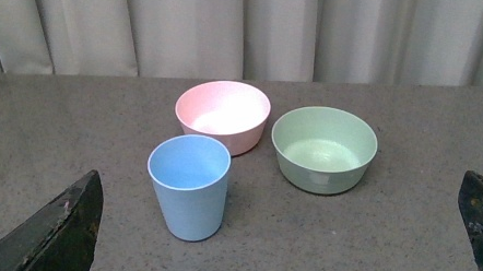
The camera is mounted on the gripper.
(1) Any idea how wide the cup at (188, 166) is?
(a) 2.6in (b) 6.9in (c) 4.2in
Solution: a
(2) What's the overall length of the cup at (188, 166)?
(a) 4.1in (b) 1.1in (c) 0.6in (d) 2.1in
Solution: a
